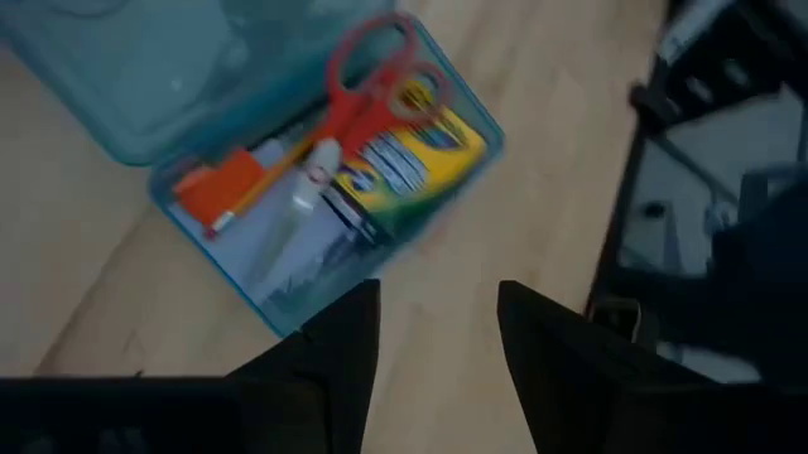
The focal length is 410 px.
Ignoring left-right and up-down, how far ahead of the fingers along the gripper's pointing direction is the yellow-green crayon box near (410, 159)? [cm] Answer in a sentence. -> The approach depth from the fingertips to the yellow-green crayon box near (410, 159) is about 17.0 centimeters.
